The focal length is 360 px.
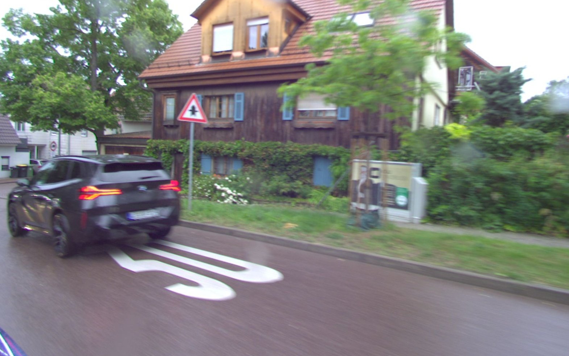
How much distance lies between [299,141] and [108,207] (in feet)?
30.8

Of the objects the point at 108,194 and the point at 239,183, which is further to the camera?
the point at 239,183

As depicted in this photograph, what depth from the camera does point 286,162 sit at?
543 inches

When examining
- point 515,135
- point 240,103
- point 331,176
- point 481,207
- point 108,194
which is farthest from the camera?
point 240,103

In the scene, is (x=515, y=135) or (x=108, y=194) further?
(x=515, y=135)

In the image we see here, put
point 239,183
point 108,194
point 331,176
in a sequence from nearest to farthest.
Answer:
point 108,194, point 331,176, point 239,183

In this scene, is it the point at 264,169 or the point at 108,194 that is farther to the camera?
the point at 264,169

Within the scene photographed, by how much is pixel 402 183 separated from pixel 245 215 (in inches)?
165

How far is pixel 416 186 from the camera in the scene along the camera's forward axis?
922cm

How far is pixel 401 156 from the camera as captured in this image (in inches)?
462

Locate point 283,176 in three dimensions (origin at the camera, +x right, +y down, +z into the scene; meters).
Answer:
(-0.06, -0.07, 14.10)

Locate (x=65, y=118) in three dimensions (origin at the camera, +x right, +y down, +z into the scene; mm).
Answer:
(-11697, -3099, 19392)

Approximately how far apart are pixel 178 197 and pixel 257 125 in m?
9.34

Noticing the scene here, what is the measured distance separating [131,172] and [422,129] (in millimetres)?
9322

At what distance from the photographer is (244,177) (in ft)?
48.2

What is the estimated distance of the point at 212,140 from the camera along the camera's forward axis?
52.4 feet

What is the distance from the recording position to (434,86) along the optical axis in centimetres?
662

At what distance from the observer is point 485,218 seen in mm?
8689

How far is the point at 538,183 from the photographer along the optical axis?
854 centimetres

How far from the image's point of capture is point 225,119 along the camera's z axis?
15903 millimetres

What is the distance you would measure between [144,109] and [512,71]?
22275 millimetres

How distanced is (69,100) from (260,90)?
10.6 meters

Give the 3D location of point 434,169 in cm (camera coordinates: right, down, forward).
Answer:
(473, -28, 1134)
